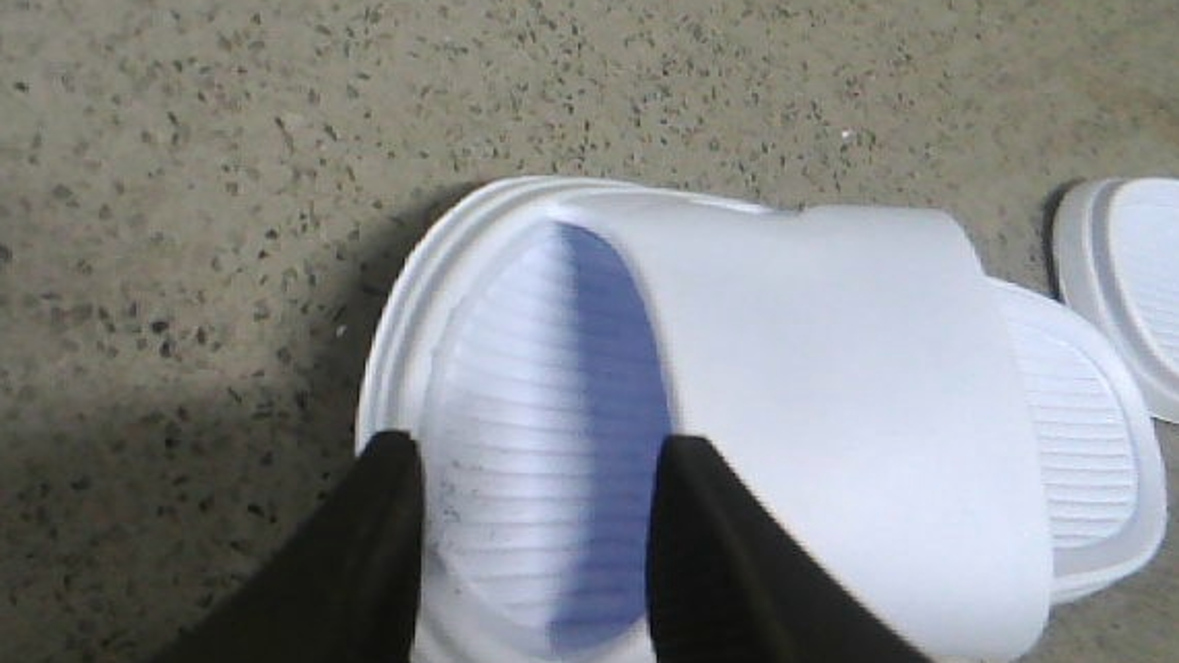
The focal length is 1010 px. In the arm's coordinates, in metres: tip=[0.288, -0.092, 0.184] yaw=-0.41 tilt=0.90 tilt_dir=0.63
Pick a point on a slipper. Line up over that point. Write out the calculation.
Slipper: at (575, 321)
Spot straight below the gripper: (300, 541)
Gap right in the image ≈ 0.038 m
Gap up in the image ≈ 0.040 m
Image right, in the arm's axes = (cos(yaw), sin(yaw)) = (cos(-0.41), sin(-0.41)) = (0.917, -0.399)
Image up, in the arm's axes = (-sin(yaw), cos(yaw)) = (0.399, 0.917)
Move = gap right × image right + gap up × image up = 0.038 × (0.917, -0.399) + 0.040 × (0.399, 0.917) = (0.051, 0.022) m
Goal = tip + move = (0.288, -0.092) + (0.051, 0.022) = (0.339, -0.070) m
Length of the move = √(0.051² + 0.022²) = 0.056 m
Lined up to begin with (within 0.02 m)? 0.056 ≥ 0.02, so no
